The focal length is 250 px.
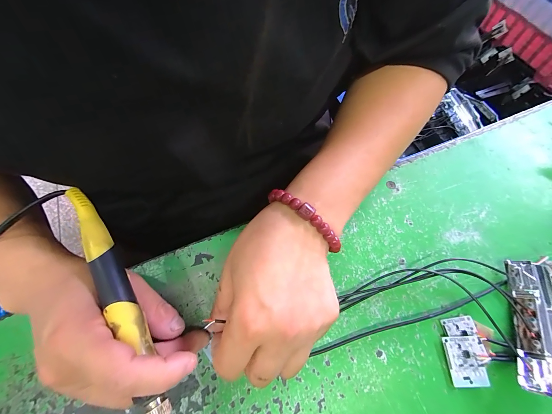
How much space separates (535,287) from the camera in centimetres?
19.4

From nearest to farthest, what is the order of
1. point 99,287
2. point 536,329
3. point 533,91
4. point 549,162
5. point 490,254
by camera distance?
1. point 99,287
2. point 536,329
3. point 490,254
4. point 549,162
5. point 533,91

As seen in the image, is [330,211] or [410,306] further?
[410,306]

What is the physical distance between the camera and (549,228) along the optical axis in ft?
0.753

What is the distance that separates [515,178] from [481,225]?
72 mm

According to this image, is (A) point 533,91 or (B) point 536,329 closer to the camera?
(B) point 536,329

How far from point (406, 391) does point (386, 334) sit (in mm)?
38

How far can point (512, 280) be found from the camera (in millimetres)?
205

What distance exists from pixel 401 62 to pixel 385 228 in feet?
0.465

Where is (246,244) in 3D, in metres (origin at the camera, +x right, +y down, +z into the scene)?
(-0.020, 0.026, 0.166)

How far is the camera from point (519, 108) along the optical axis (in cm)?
62.9

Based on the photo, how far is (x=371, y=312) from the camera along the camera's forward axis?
0.662 feet

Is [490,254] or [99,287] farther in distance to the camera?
[490,254]

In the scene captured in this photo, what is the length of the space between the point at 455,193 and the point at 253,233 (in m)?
0.214

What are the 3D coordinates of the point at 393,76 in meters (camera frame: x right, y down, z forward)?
(0.096, -0.107, 0.201)

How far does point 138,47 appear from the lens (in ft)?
0.364

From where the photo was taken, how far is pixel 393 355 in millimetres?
189

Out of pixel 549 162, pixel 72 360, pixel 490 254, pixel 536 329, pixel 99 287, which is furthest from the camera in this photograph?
pixel 549 162

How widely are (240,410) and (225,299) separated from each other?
0.080 metres

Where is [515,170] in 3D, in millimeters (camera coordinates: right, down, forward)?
(248, -37, 255)

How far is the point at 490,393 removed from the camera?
179mm

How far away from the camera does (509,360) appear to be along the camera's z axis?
18.2 cm

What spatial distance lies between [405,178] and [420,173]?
0.020 m
